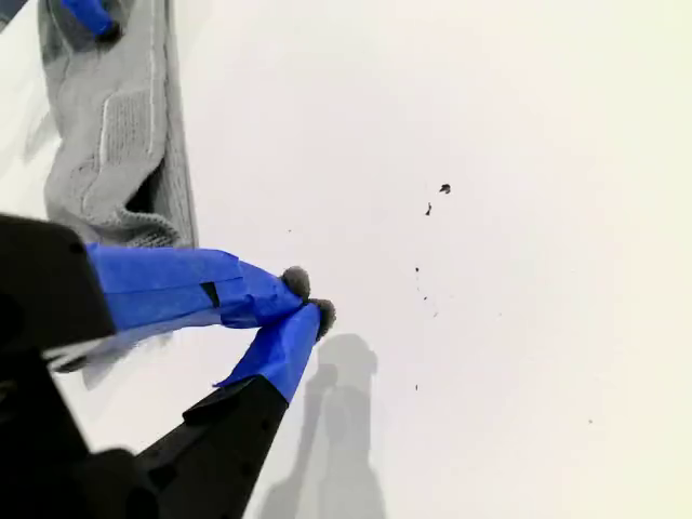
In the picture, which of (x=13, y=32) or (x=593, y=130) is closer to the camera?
(x=593, y=130)

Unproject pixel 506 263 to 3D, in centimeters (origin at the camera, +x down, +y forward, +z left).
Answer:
(0.1, 13.7, -4.4)

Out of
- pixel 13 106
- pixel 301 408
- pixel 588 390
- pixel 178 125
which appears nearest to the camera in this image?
pixel 588 390

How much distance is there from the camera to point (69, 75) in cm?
33.2

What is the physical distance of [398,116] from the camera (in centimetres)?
17.8

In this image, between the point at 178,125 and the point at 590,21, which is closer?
the point at 590,21

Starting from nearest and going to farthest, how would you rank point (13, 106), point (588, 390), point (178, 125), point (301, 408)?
point (588, 390) < point (301, 408) < point (178, 125) < point (13, 106)

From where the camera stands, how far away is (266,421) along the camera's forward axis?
0.100 metres

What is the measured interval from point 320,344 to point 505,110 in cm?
9.5

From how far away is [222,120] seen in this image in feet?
0.758

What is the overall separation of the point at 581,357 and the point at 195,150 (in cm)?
18.8

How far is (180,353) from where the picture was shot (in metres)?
0.194

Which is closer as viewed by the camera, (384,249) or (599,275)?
(599,275)

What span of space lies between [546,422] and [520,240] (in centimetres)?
4.8

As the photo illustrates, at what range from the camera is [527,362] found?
0.125m

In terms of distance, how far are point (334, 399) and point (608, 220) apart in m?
0.093

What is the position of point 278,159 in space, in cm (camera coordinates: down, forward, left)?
(-4.1, 20.4, 3.0)

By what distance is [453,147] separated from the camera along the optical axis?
0.160 meters

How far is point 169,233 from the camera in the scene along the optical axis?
215 mm

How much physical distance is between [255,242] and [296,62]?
0.086 m

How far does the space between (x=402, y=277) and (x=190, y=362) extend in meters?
0.093

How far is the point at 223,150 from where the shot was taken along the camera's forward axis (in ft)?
0.732

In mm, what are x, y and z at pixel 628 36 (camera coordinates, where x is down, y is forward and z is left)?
(-64, 141, -80)
